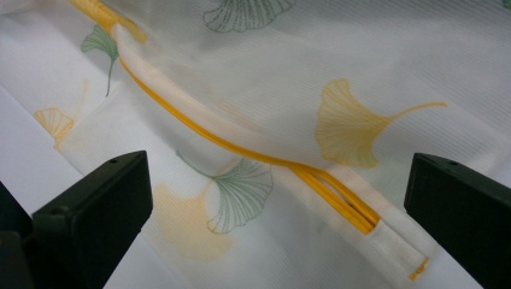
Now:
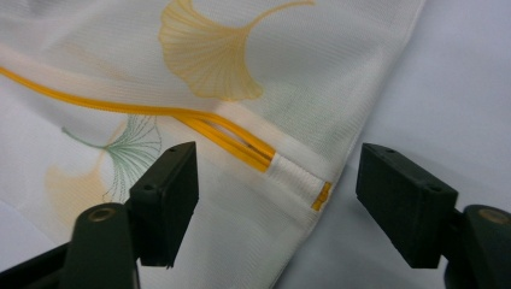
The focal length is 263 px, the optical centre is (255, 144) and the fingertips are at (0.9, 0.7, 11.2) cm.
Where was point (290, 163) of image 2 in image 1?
[393, 233]
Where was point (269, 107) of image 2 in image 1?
[380, 178]
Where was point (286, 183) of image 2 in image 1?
[387, 250]
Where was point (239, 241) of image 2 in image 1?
out of view
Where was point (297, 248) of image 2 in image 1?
out of view
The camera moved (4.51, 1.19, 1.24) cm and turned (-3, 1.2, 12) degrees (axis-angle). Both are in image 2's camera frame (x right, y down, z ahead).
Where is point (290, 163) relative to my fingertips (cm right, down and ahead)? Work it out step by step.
In image 1: (393, 233)
Lens distortion: small
Without the rotation = (393, 233) rotated by (3, -1.2, -12) degrees = (398, 188)
Parallax in x = 398 − 290 = 108 px
Pixels from centre = 398 − 255 = 143 px
Depth = (focal length × move right − pixels from centre × move ahead) ÷ parallax = (263 × 4.51 − 143 × 1.24) ÷ 108 = (1186.13 − 177.32) ÷ 108 = 1008.81 ÷ 108 = 9.3 cm
Right of the camera = (x − centre x) × depth ÷ focal length = (290 − 255) × 9.3 ÷ 263 = 1.2 cm
Down from the camera = (y − centre y) × depth ÷ focal length = (163 − 144) × 9.3 ÷ 263 = 0.7 cm
Offset = (right, down, depth) − fingertips = (1.2, 0.7, 9.3) − (0.9, 0.7, 11.2) = (0.3, 0.0, -1.9) cm
Between the fingers? yes
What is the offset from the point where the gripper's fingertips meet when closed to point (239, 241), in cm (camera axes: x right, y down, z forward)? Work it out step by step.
In image 1: out of view, so can't triangulate
Estimated depth ≈ 10.6 cm
Right of the camera = (x − centre x) × depth ÷ focal length = (239 − 255) × 10.6 ÷ 263 = -0.6 cm
Down from the camera = (y − centre y) × depth ÷ focal length = (241 − 144) × 10.6 ÷ 263 = 3.9 cm
Offset = (right, down, depth) − fingertips = (-0.6, 3.9, 10.6) − (0.9, 0.7, 11.2) = (-1.5, 3.2, -0.6) cm
Between the fingers? no
